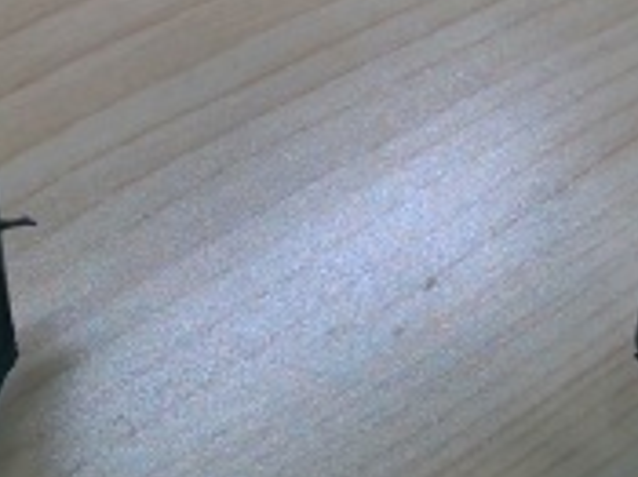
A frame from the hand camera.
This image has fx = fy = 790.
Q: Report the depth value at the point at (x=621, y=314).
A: approximately 12.5cm
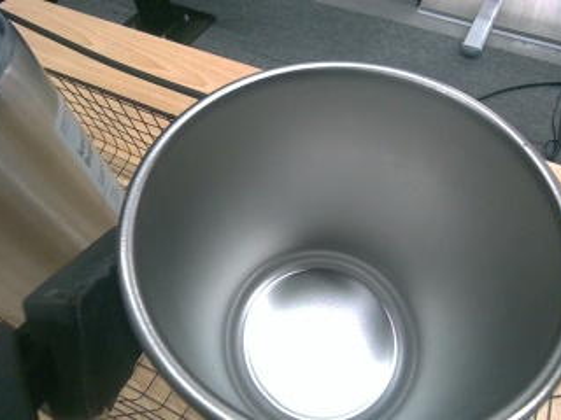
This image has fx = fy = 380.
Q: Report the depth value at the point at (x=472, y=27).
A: approximately 140.9cm
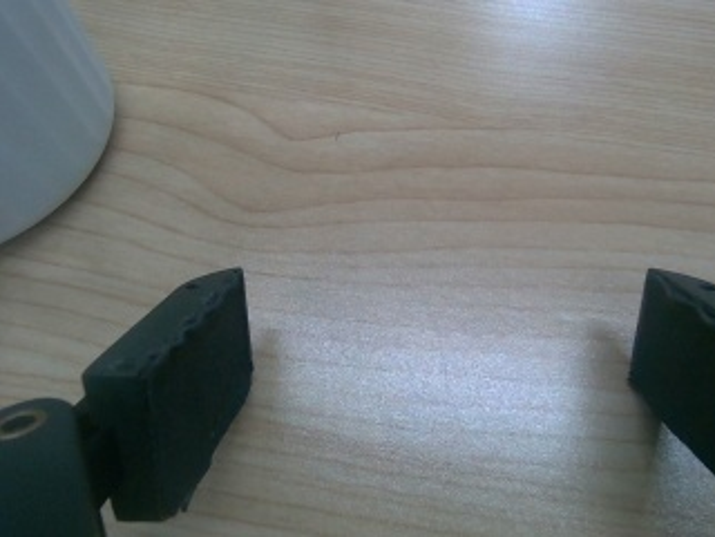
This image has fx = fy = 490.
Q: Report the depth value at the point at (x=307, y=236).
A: approximately 12.2cm
